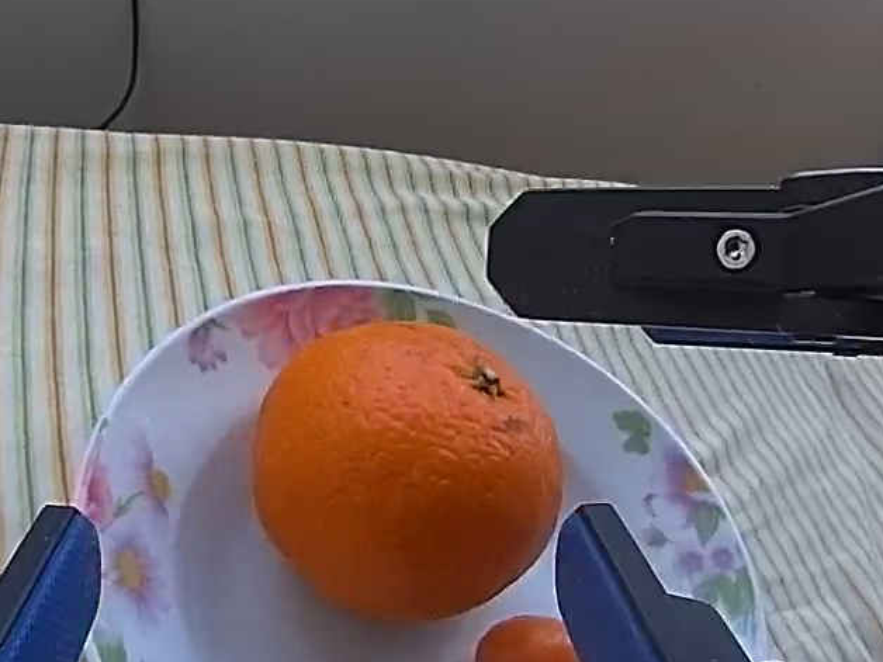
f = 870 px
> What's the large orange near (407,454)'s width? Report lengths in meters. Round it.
Probably around 0.07 meters.
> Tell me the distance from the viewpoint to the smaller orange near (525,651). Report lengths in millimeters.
Somewhere near 187 millimeters.
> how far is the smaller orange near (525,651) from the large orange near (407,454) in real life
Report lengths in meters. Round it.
Estimated: 0.06 meters.
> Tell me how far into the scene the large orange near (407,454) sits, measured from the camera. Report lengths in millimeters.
It's roughly 173 millimeters from the lens.
